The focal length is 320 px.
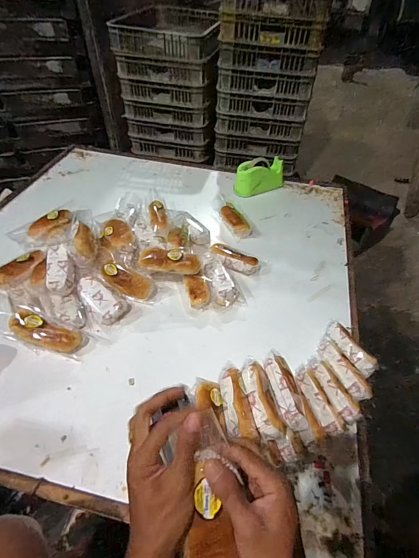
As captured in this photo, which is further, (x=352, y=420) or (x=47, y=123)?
(x=47, y=123)

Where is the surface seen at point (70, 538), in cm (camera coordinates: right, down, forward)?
(-29.6, 55.7, 67.9)

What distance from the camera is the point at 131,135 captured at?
155.6cm

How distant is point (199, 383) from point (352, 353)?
336mm

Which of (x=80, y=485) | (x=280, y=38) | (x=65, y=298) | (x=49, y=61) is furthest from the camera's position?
(x=49, y=61)

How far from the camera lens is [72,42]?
1356 mm

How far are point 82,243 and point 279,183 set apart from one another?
2.524 ft

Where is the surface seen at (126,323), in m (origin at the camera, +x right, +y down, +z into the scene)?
(-0.206, 0.113, 0.795)

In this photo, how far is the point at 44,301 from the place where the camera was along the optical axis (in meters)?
0.831

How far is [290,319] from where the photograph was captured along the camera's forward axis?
796mm

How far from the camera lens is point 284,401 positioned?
53.9 cm

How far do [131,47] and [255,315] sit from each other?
1234 millimetres

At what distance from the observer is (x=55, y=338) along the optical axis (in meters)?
0.729

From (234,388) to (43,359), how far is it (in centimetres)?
45.7

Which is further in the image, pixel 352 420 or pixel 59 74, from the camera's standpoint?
pixel 59 74

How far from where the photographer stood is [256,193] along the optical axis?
1.179m

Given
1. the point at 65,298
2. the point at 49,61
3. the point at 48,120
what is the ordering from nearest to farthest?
the point at 65,298 → the point at 49,61 → the point at 48,120

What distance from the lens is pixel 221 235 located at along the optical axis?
40.73 inches

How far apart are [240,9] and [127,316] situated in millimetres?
1136

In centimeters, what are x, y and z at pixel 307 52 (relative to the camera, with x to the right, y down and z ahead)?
(36.3, -83.7, 116.8)

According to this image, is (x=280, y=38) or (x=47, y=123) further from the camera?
(x=47, y=123)

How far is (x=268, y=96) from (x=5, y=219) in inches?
42.87

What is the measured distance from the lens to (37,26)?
1.310 m
